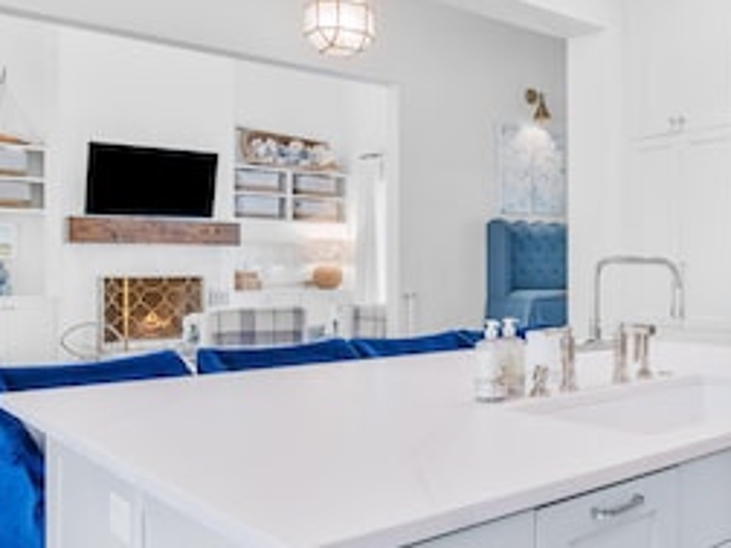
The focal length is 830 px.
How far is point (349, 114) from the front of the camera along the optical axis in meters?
9.56

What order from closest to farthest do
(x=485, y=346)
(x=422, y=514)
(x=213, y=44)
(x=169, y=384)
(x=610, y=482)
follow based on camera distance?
1. (x=422, y=514)
2. (x=610, y=482)
3. (x=485, y=346)
4. (x=169, y=384)
5. (x=213, y=44)

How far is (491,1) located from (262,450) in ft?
10.5

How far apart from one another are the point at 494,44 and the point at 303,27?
7.75ft

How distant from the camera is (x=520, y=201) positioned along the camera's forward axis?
707 cm

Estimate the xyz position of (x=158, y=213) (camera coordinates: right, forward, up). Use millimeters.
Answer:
(-1860, 8751, 581)

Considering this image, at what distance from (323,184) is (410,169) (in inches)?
130

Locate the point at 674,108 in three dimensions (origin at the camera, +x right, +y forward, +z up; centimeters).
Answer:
(156, 401, 85)

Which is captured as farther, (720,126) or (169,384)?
(720,126)

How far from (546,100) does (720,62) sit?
12.3 ft

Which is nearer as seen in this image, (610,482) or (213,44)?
(610,482)

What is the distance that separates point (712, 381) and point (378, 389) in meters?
0.89

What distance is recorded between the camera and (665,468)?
4.00ft

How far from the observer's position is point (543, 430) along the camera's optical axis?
1396mm

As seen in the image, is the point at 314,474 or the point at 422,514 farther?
the point at 314,474

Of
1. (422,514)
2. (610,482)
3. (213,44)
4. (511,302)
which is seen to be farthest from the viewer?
(511,302)

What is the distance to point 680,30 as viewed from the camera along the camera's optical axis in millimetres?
3996

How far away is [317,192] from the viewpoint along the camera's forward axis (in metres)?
9.57

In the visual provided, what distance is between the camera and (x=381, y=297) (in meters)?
8.46

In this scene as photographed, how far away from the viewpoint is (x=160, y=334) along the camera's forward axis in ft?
28.8

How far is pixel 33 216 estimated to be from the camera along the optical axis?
935cm

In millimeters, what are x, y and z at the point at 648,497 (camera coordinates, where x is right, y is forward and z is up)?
(426, 1193, -339)

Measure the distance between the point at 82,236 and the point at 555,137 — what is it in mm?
4412
